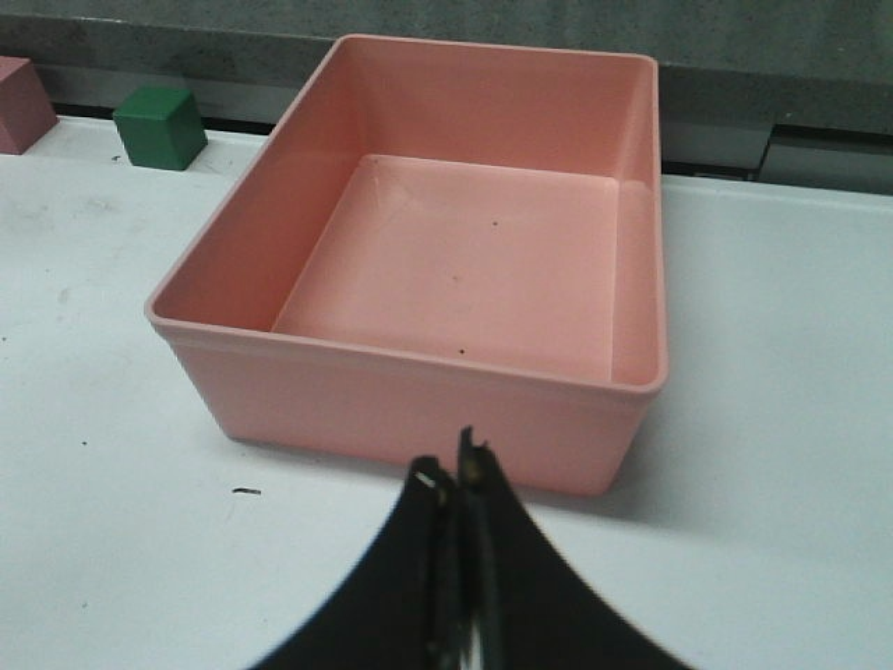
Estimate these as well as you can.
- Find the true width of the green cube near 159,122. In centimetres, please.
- 6.5 centimetres.
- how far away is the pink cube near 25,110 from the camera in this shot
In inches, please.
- 23.7 inches.
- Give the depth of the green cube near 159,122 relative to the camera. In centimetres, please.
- 55.3 centimetres.
